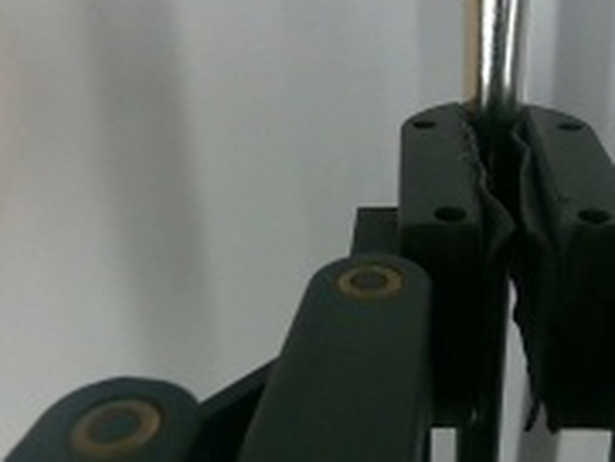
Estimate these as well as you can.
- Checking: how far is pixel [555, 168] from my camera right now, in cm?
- 8cm.
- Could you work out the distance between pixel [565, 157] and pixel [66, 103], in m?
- 0.10m.
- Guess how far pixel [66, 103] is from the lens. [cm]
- 15cm.
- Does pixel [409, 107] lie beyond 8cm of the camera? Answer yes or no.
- Yes.
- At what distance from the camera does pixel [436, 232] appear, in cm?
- 8cm.
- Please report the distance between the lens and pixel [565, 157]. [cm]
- 9cm.
